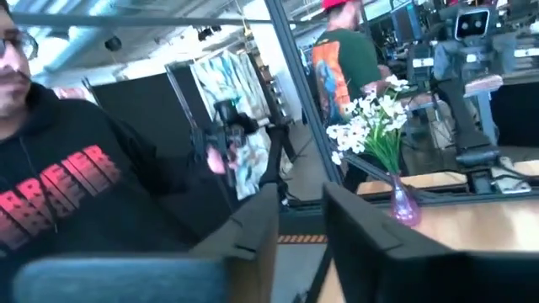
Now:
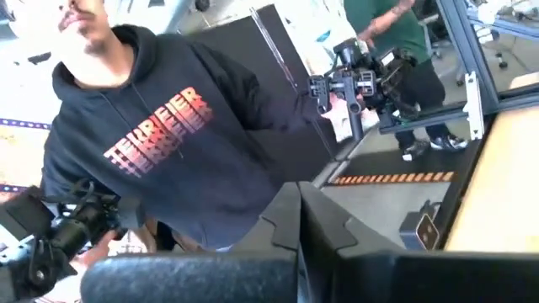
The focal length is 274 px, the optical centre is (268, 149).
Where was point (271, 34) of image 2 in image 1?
[184, 93]
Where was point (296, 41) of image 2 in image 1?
[208, 102]
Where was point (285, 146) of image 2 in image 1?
[187, 202]
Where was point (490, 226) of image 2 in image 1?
out of view
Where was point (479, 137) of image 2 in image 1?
hidden
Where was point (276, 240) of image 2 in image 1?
on the gripper
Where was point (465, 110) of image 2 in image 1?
hidden
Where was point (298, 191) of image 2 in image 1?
on the gripper
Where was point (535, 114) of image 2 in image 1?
hidden
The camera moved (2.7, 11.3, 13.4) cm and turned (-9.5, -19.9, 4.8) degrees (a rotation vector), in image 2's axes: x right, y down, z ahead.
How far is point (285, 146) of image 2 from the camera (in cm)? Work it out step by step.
Match in image 1: (187, 202)
Lens distortion: small
With the camera's turn undone = (187, 202) rotated by (9.5, 19.9, -4.8) degrees = (288, 157)
Shift in y = 157 - 146 = 11 px
Pixels from centre = 157 - 149 = 8 px
Depth = (focal length × move down - pixels from centre × move ahead) / shift = (274 × 11.3 - 8 × 13.4) / 11 = (3096.2 - 107.2) / 11 = 2989 / 11 = 271.7 cm
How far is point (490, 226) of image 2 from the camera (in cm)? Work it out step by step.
Match in image 1: out of view, so can't triangulate
Depth ≈ 38.2 cm
